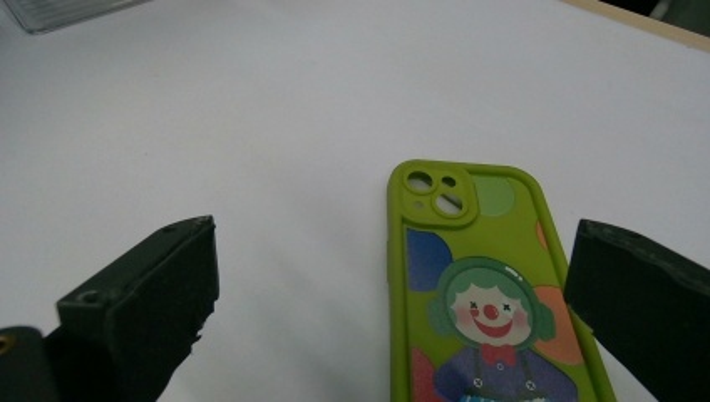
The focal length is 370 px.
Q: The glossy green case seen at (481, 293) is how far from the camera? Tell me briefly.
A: Depth: 14.2cm.
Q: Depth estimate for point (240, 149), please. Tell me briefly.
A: It's 20.0cm away.
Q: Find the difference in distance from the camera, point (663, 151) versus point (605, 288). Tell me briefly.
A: By about 13.7cm.
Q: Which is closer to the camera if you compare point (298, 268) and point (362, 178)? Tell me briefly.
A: Pretty sure it's point (298, 268).
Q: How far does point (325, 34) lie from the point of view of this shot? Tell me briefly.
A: It's roughly 28.1cm from the lens.
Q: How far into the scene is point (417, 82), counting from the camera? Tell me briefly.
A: Its depth is about 24.6cm.
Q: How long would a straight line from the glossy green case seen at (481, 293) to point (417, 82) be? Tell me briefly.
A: About 15.6cm.
